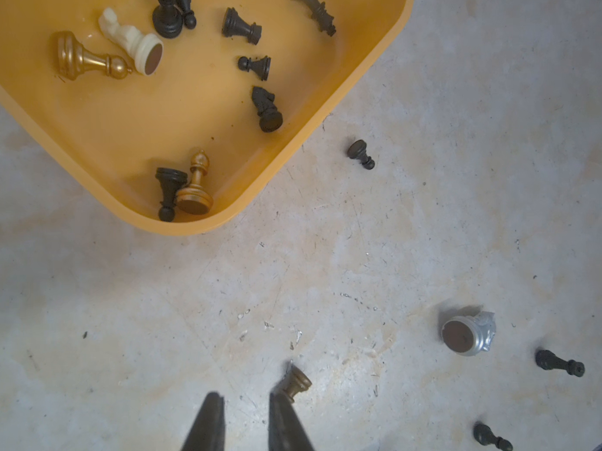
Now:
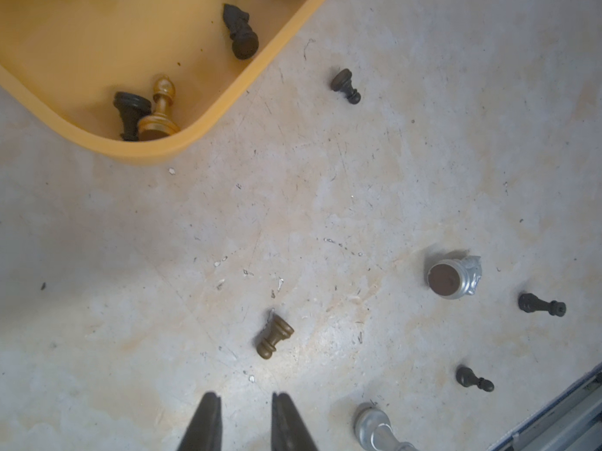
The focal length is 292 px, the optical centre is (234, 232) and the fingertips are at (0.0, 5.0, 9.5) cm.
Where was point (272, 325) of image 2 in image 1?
[290, 376]
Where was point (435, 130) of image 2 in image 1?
[446, 192]
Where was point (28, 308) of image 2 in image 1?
[71, 355]
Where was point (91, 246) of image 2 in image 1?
[128, 299]
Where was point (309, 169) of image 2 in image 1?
[327, 228]
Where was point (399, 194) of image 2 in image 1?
[412, 251]
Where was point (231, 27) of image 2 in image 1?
[259, 106]
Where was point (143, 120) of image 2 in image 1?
[181, 191]
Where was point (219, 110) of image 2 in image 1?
[254, 191]
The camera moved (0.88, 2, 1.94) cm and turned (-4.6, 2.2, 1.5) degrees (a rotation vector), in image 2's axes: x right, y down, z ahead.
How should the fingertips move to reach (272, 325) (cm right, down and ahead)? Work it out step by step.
Same point in image 1: (290, 376)
Lens distortion: small, but non-square pixels can throw off triangulation
Depth by eye ≈ 20.0 cm
Right of the camera ≈ 2.5 cm
Down from the camera ≈ 5.9 cm
From the fingertips = (right, down, depth) - fingertips = (2.5, 5.9, 20.0) - (0.0, 5.0, 9.5) = (2.5, 0.9, 10.5) cm
Between the fingers? no
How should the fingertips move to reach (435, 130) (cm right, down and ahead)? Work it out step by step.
Same point in image 1: (446, 192)
Lens distortion: small, but non-square pixels can throw off triangulation
Depth by eye ≈ 24.7 cm
Right of the camera ≈ 17.0 cm
Down from the camera ≈ -8.1 cm
From the fingertips = (right, down, depth) - fingertips = (17.0, -8.1, 24.7) - (0.0, 5.0, 9.5) = (17.0, -13.1, 15.2) cm
Between the fingers? no
